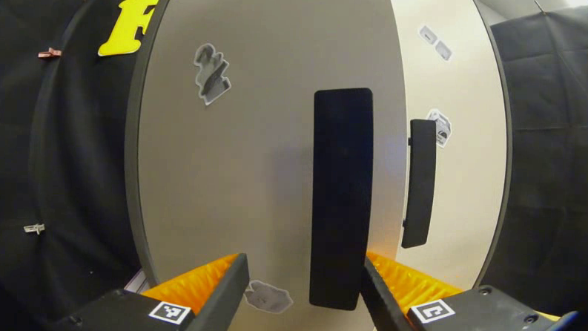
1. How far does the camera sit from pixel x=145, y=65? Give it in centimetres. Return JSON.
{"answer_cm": 20.0}
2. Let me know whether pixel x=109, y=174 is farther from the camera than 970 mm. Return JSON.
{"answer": false}
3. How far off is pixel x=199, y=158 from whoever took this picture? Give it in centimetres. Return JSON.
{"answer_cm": 18.6}
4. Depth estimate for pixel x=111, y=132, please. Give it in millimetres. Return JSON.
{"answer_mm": 603}
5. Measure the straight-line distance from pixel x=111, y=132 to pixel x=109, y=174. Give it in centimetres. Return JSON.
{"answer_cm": 15.8}
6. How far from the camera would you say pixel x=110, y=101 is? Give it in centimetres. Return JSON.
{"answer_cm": 58.9}
